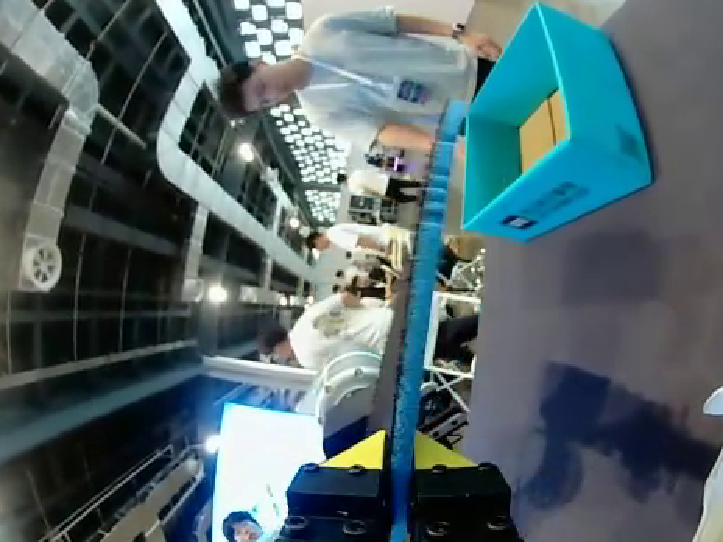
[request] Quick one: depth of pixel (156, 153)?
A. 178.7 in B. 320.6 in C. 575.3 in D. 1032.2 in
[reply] A. 178.7 in
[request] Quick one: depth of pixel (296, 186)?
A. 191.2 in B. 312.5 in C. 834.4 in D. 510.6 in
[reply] B. 312.5 in
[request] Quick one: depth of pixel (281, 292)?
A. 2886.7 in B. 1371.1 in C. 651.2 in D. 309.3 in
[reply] D. 309.3 in
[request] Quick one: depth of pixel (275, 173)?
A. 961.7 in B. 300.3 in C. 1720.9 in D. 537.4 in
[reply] B. 300.3 in
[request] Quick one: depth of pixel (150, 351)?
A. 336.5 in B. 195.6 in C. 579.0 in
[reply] B. 195.6 in
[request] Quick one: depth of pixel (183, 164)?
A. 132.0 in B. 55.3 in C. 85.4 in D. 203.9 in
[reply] D. 203.9 in
